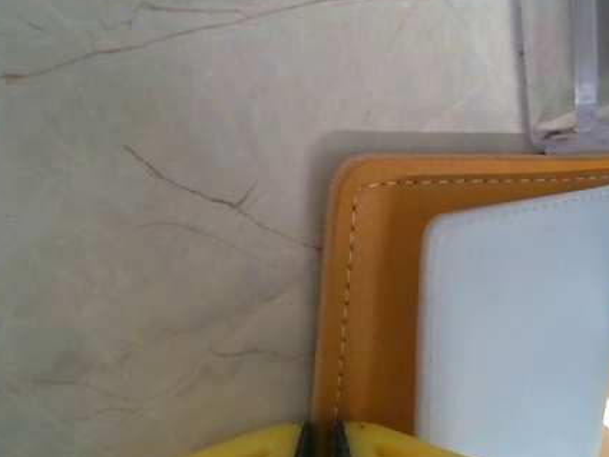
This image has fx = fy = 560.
Input: Looking at this photo, what's the depth of the spot at pixel (x=297, y=255)? Report lengths in cm. Leave out the unit.
Output: 8.3
Input: Measure how far the spot at pixel (x=566, y=350) and the white inner sleeve seen at (x=520, y=337) are from each other. Report lengths in cm. Leave out the unit.
Output: 1.2
Input: At what distance from the camera does the white inner sleeve seen at (x=520, y=337) appear? Report lengths in cm. Leave out the unit.
Output: 9.4
Input: Tell me the distance between the camera and the spot at pixel (x=439, y=217). Report lengths in cm. Leave out the unit.
Output: 8.5
Input: Depth of the spot at pixel (x=389, y=90) from the viewer? Report lengths in cm. Leave out the unit.
Output: 8.1
Input: From the camera, how far is the spot at pixel (x=429, y=300)? Report lengths in cm. Leave out the unit.
Output: 8.7
